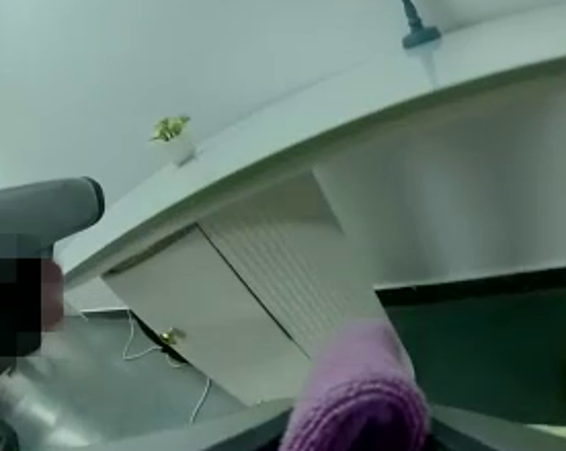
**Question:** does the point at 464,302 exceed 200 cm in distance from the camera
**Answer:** No

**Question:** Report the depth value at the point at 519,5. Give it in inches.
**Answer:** 15.6 in

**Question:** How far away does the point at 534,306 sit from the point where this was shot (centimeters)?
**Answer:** 67.5 cm

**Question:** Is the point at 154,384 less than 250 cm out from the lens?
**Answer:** Yes

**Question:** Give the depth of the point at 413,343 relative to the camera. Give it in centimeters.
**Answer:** 83.1 cm

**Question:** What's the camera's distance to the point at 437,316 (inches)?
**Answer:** 33.5 in

